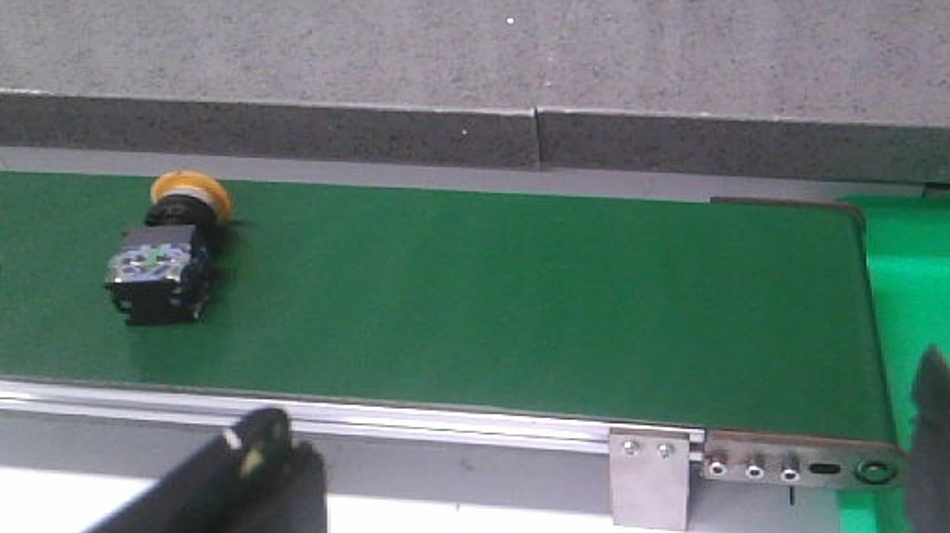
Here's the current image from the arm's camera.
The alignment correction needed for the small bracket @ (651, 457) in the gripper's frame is 2.2 centimeters to the right and 15.9 centimeters down.
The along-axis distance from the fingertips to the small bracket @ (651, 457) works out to 22.6 centimeters.
